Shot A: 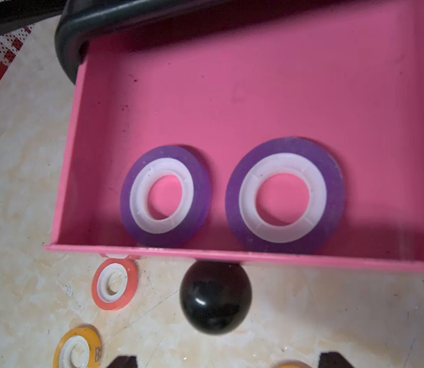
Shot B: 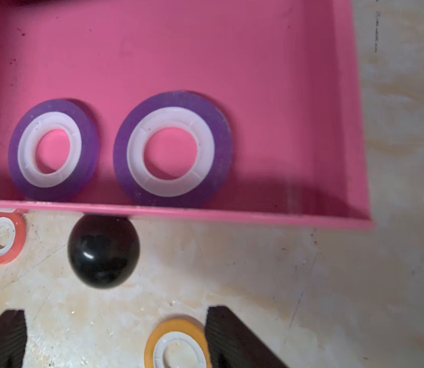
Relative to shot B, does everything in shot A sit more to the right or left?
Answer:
Right
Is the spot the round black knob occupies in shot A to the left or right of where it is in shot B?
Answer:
Right
